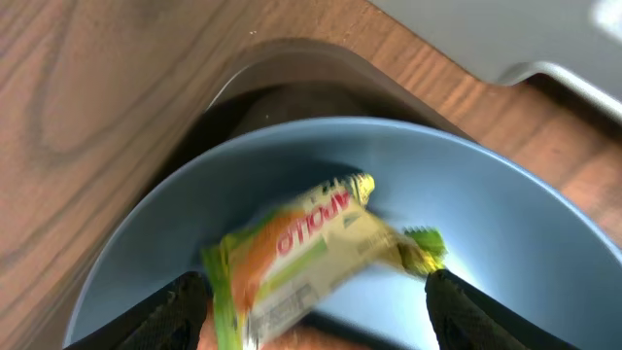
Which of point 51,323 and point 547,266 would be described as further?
point 51,323

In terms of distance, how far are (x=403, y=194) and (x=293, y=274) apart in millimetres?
61

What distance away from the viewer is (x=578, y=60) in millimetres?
103

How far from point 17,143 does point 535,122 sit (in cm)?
27.5

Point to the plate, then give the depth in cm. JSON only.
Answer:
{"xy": [505, 214], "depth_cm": 11.5}

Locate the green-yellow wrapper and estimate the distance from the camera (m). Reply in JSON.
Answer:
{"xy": [321, 254], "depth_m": 0.100}

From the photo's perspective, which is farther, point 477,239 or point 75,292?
point 75,292

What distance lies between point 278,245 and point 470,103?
10.9cm

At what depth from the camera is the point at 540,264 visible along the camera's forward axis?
11.4 cm

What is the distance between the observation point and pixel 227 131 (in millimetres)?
163

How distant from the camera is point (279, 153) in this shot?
122 millimetres

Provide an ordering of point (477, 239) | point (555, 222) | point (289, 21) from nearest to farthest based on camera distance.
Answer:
point (555, 222) < point (477, 239) < point (289, 21)

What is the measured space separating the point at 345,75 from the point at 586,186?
11.9 cm

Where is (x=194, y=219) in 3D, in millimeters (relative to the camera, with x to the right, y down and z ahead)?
(-50, 18, 133)

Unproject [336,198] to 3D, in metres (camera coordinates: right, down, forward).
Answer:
(0.008, 0.008, 0.106)

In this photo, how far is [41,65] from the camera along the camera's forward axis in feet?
0.594

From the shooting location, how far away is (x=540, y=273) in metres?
0.116

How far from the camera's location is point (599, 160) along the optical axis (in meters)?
0.138

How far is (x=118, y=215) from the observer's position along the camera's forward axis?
169mm
